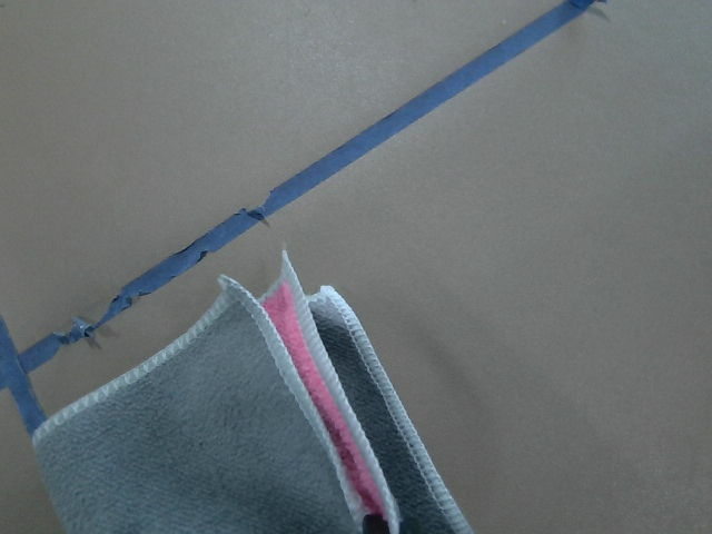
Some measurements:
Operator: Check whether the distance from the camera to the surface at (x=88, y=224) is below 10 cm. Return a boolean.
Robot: false
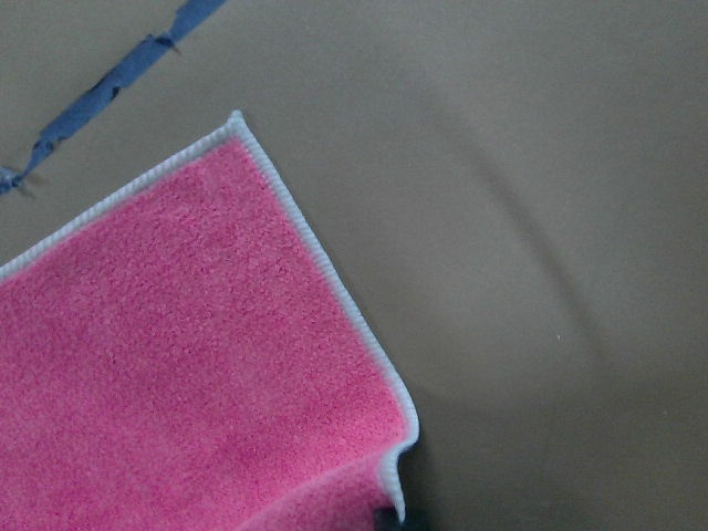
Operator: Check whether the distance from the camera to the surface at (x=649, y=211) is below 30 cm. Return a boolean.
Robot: true
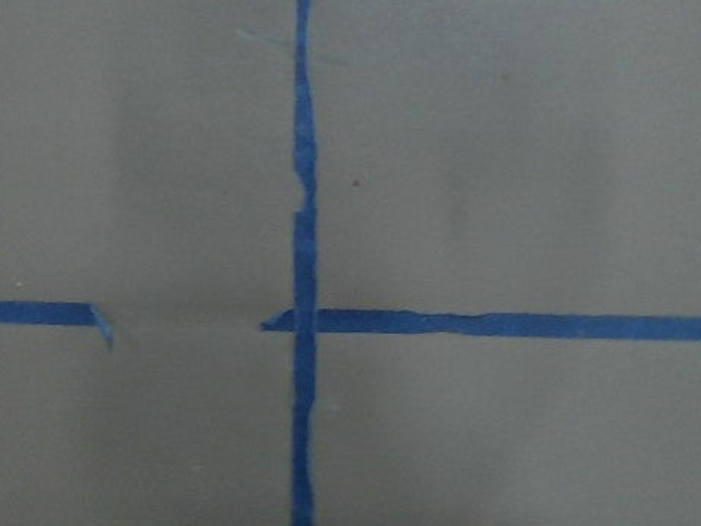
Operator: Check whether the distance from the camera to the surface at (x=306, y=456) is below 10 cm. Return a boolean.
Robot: false
